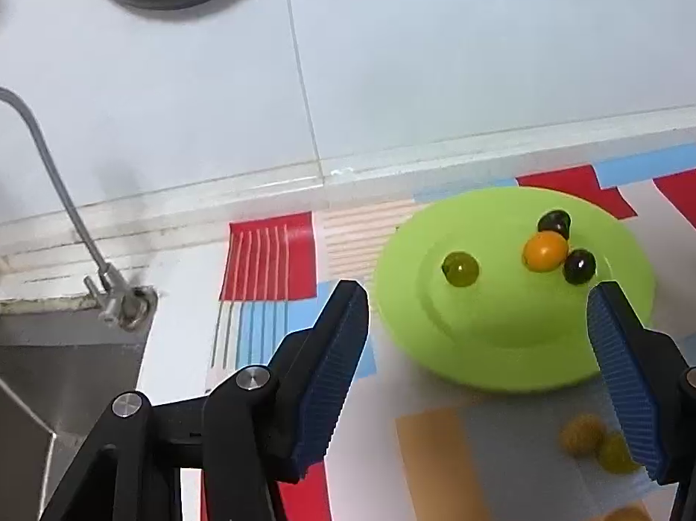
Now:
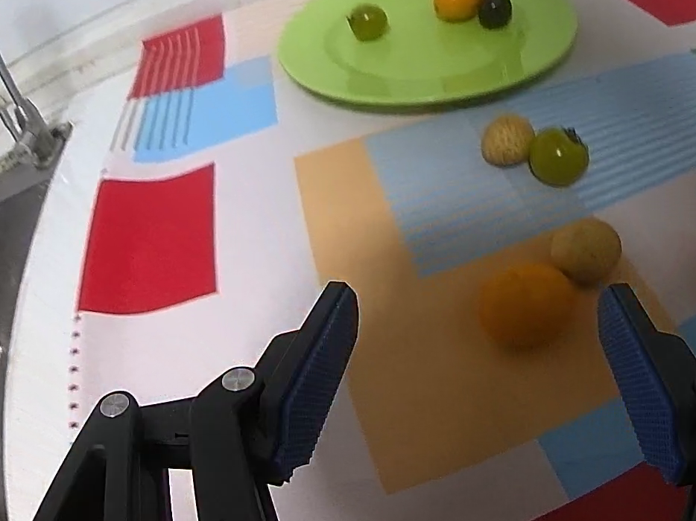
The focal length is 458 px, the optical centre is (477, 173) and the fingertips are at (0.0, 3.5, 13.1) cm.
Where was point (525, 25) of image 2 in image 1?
[606, 277]
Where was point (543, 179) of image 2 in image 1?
[607, 469]
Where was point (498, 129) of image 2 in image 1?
[575, 430]
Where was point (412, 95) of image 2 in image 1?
[503, 375]
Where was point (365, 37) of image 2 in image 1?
[458, 284]
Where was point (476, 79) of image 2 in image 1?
[560, 358]
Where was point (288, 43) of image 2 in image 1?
[383, 279]
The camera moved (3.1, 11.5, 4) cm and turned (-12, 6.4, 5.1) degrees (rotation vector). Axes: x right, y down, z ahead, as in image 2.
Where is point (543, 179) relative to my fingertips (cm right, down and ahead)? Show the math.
In image 1: (607, 469)
Lens distortion: too large to triangulate
Depth ≈ 21.7 cm
Right of the camera = (x − centre x) × depth ÷ focal length = (543 − 477) × 21.7 ÷ 458 = 3.1 cm
Down from the camera = (y − centre y) × depth ÷ focal length = (179 − 173) × 21.7 ÷ 458 = 0.3 cm
Offset = (right, down, depth) − fingertips = (3.1, 0.3, 21.7) − (0.0, 3.5, 13.1) = (3.1, -3.2, 8.6) cm
Would the fingertips close on that exact spot? no
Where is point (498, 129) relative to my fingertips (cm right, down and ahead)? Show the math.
In image 1: (575, 430)
Lens distortion: too large to triangulate
Depth ≈ 22.4 cm
Right of the camera = (x − centre x) × depth ÷ focal length = (498 − 477) × 22.4 ÷ 458 = 1.0 cm
Down from the camera = (y − centre y) × depth ÷ focal length = (129 − 173) × 22.4 ÷ 458 = -2.2 cm
Offset = (right, down, depth) − fingertips = (1.0, -2.2, 22.4) − (0.0, 3.5, 13.1) = (1.0, -5.7, 9.3) cm
Would the fingertips close on that exact spot? no
